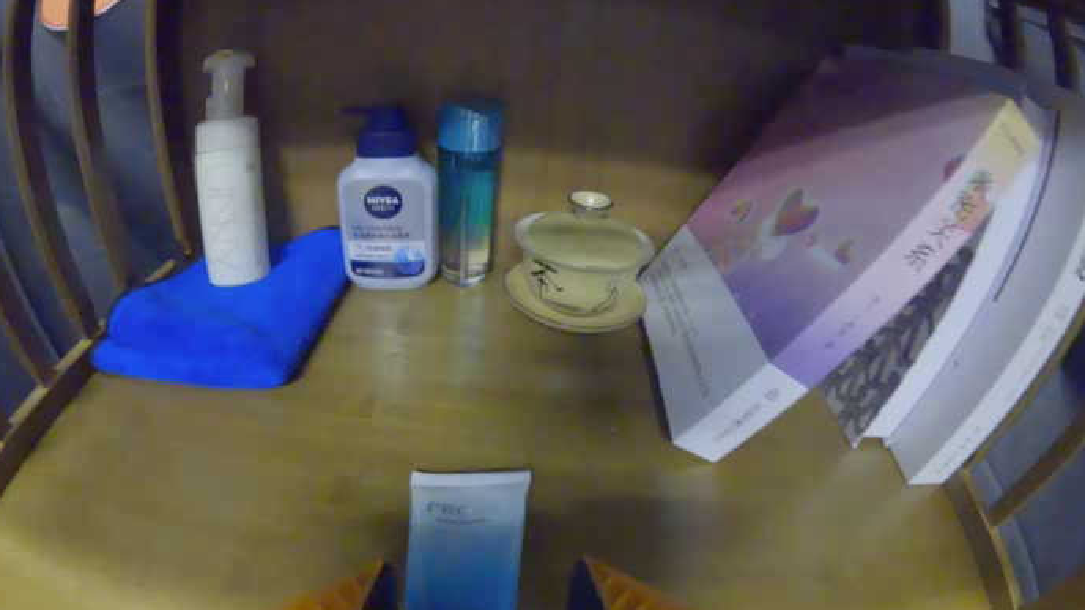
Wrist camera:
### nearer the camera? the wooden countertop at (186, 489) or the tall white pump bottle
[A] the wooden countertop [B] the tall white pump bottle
[A]

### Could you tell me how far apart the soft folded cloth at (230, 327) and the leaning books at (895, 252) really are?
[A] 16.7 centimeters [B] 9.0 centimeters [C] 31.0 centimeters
[C]

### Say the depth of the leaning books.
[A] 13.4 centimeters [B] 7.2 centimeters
[A]

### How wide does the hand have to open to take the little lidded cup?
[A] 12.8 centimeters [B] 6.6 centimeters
[B]

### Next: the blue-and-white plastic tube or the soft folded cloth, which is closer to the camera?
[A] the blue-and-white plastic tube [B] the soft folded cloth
[A]

